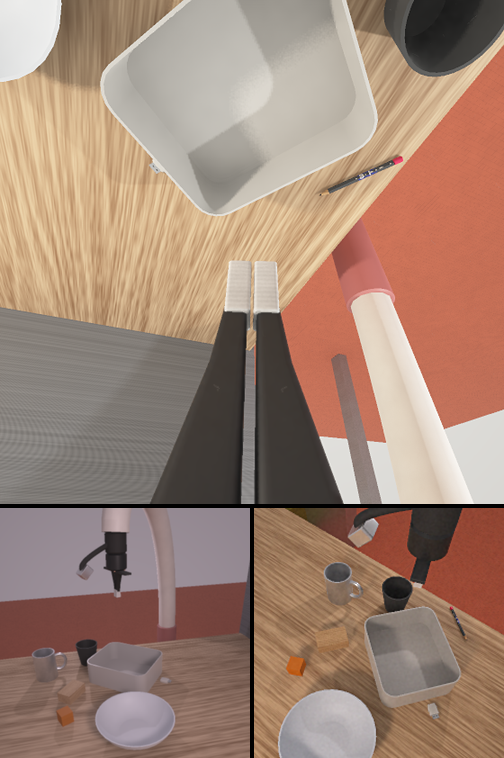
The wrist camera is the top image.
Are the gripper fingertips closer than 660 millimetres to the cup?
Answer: yes
